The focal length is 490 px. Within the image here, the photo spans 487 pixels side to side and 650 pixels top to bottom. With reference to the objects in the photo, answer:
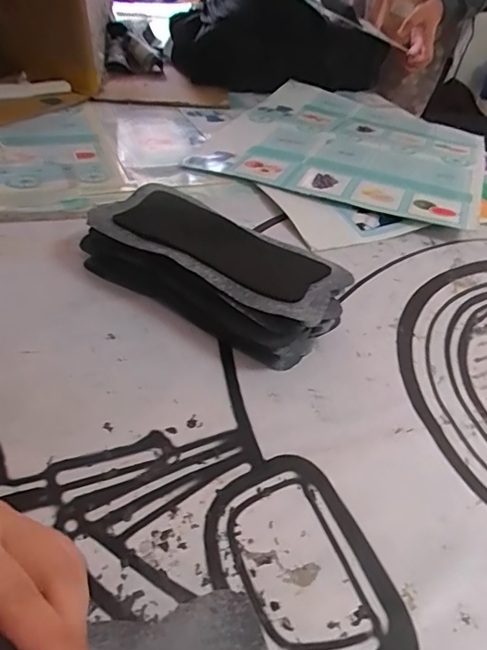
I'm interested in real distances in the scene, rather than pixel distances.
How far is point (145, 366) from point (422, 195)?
435 millimetres

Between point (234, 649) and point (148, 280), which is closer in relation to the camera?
point (234, 649)

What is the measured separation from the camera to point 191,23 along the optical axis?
924 mm

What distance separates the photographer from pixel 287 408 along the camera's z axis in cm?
36.4

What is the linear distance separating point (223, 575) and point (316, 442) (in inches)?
4.30

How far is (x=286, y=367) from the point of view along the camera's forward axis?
0.395 metres

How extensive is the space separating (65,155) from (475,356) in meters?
0.587

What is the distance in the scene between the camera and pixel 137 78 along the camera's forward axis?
1.004m

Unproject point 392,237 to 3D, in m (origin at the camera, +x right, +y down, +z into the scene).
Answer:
(0.172, -0.101, 0.567)

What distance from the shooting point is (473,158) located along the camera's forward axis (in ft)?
2.450

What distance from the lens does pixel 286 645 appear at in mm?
246

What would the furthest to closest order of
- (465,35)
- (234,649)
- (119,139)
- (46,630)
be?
(465,35) > (119,139) > (234,649) > (46,630)

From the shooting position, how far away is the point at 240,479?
1.032 feet

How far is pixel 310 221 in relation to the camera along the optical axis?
577 mm

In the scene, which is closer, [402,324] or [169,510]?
[169,510]

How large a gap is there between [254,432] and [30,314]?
225mm

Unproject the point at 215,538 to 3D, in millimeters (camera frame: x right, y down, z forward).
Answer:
(-16, 124, 284)

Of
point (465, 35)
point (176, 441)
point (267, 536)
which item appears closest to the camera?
point (267, 536)

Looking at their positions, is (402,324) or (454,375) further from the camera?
(402,324)

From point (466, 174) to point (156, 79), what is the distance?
66.9 cm

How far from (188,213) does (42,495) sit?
282 mm

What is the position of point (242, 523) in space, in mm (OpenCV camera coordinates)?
(-1, 118, 292)

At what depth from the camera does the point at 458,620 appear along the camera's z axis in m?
0.263
